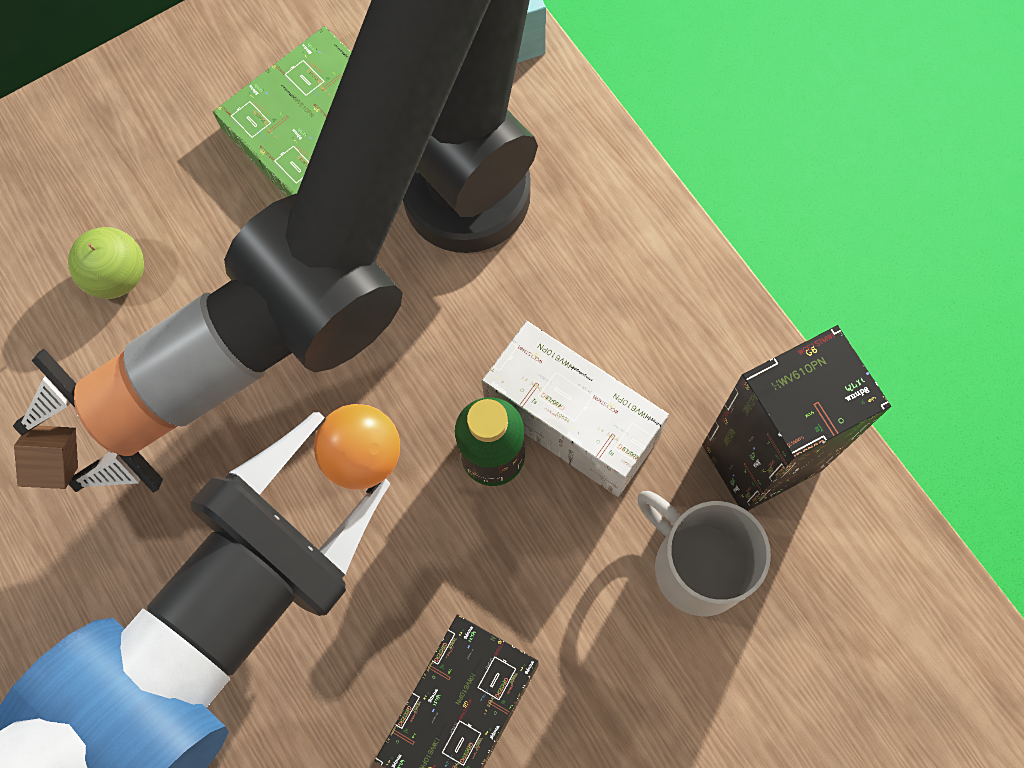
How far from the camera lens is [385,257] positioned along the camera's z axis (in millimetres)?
994

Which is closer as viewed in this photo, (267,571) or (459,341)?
(267,571)

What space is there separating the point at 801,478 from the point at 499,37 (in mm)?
418

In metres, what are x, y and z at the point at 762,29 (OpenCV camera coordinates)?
(0.454, -0.643, 2.006)

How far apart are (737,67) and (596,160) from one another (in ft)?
3.543

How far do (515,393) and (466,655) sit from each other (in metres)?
0.205

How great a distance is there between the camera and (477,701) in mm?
806

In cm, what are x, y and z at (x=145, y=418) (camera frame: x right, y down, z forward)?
(-26.6, 2.5, 80.2)

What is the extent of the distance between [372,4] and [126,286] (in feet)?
1.291

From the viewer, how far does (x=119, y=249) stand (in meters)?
0.945

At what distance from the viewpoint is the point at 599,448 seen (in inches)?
33.81

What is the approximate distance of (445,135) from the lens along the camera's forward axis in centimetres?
86.1

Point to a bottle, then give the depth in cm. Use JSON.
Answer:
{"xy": [490, 441], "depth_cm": 83.5}

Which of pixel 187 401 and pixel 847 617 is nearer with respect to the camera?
pixel 187 401

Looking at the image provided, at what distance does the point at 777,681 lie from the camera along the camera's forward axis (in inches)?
34.47

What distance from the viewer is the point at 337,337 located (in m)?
0.783

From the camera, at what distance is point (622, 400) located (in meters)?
0.870
